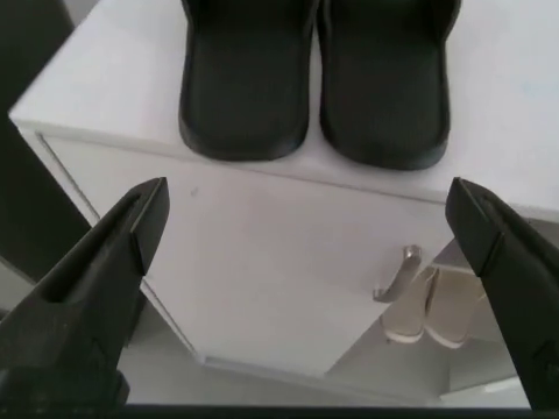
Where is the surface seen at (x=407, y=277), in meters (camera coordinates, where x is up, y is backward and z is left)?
(-0.060, -0.331, -0.111)

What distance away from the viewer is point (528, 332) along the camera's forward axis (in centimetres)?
8.9

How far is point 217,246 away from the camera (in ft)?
1.212

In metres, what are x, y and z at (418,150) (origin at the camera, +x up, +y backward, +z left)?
(0.036, -0.230, -0.085)

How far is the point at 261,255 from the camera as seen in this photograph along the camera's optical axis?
0.367m

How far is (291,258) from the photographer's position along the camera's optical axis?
1.191 ft

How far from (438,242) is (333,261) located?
9.6 cm

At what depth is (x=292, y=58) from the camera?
0.838 ft

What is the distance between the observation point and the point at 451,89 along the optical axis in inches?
11.05

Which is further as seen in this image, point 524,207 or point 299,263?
point 299,263

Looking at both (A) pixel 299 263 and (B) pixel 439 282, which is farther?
(B) pixel 439 282

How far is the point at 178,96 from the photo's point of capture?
0.267 m

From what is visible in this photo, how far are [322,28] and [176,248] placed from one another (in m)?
0.246

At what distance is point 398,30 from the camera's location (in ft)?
0.882

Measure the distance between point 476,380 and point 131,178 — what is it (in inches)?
26.81

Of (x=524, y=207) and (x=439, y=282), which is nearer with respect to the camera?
(x=524, y=207)

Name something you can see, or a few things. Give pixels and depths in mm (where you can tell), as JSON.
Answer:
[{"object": "door handle", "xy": [402, 275], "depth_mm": 328}, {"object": "black slippers", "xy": [257, 87]}]

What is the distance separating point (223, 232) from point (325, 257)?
95 millimetres
